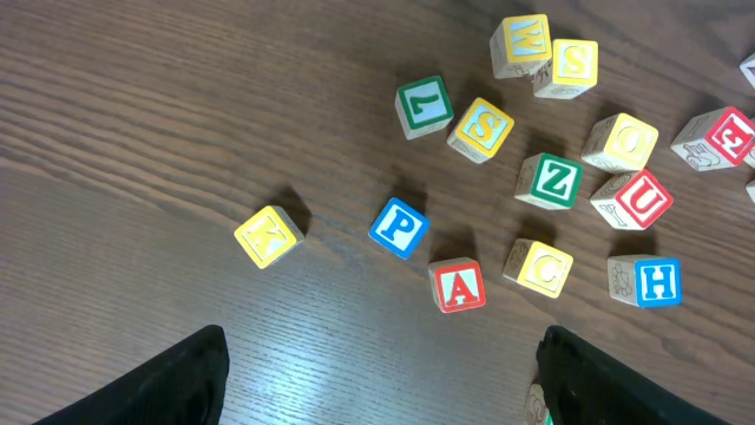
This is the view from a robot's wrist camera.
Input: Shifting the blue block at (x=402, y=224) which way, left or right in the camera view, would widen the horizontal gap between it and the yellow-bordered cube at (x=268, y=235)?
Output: right
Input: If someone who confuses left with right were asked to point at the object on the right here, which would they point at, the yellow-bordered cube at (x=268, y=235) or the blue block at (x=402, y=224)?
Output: the yellow-bordered cube
